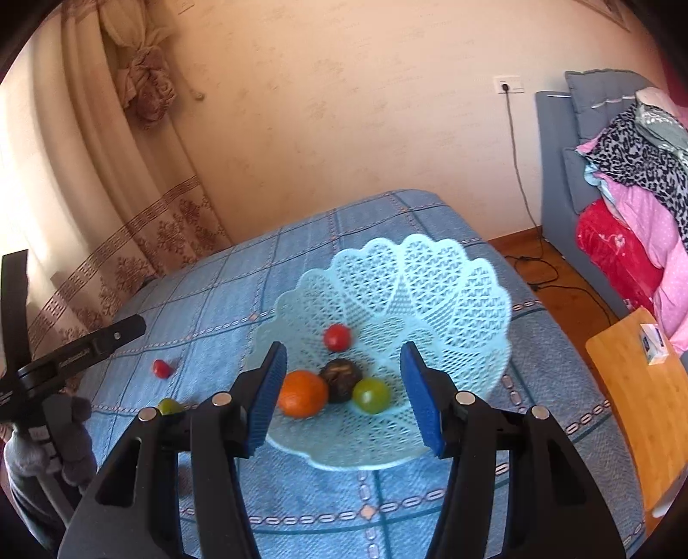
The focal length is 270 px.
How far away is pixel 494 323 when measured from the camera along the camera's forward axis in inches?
6.39

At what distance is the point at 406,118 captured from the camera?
0.954 metres

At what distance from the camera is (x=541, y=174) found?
1.060m

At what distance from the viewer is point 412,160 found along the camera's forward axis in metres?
1.070

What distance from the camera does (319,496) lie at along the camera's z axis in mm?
150

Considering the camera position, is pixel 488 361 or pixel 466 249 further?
pixel 466 249

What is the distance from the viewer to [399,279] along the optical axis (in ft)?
0.876

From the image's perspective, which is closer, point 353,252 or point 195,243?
point 353,252

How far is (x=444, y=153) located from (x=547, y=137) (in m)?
0.614

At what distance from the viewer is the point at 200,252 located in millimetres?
1097

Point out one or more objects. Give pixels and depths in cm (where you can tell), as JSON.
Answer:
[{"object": "dark brown fruit", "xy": [342, 379], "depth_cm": 20.1}, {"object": "blue checked tablecloth", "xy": [301, 267]}, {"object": "pale blue lattice plastic basket", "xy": [452, 293], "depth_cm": 22.1}, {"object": "green fruit", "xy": [371, 394], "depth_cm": 17.7}, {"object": "red tomato", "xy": [336, 336], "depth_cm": 24.6}]

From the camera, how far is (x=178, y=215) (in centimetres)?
100.5

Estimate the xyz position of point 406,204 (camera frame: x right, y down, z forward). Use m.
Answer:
(0.116, -0.140, 0.449)

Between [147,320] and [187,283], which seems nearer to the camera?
[147,320]

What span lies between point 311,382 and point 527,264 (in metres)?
1.446

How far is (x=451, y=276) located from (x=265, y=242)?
16.51 inches

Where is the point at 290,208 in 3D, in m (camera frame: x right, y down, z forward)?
(-0.236, -0.346, 1.193)

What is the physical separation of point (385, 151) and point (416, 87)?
338 millimetres
